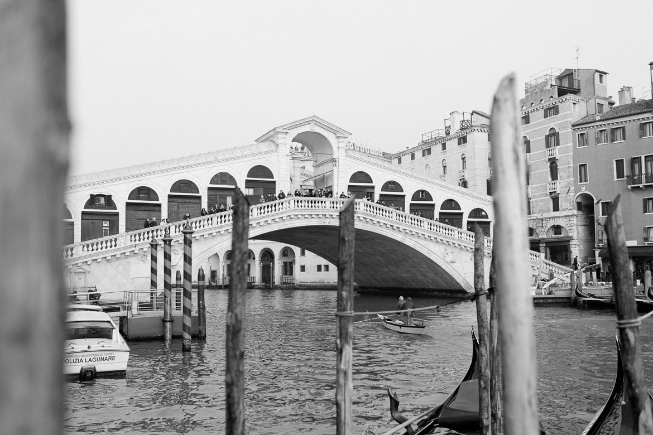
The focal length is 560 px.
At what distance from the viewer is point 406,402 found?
7.28 meters

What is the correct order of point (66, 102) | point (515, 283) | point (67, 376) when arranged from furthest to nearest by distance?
point (67, 376), point (515, 283), point (66, 102)

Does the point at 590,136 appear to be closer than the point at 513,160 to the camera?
No

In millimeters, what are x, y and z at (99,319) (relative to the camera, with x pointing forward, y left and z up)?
(8977, 3616, -1632)

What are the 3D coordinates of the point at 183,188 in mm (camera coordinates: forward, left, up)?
(22453, 5685, 1146)

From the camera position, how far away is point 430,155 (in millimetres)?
35000

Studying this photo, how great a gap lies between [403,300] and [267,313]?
6.53 meters

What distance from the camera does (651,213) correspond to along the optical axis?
23.2 meters

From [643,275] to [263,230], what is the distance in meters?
15.5

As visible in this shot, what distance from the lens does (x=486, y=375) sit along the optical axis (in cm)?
525

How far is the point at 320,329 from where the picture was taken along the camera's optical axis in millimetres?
14516

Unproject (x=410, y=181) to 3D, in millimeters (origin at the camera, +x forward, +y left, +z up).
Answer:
(26703, -3982, 1707)

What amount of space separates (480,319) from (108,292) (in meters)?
10.8

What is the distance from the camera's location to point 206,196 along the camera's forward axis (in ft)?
74.7

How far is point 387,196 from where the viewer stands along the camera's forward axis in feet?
86.3

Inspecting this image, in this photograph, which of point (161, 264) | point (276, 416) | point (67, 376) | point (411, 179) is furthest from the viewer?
point (411, 179)

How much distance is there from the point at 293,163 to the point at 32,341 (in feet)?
105

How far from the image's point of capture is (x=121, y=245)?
1688cm

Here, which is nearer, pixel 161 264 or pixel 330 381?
pixel 330 381

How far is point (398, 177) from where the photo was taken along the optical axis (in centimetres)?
2650

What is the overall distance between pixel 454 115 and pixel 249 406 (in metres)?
29.7

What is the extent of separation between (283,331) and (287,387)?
20.1ft

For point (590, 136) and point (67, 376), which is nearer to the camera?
point (67, 376)
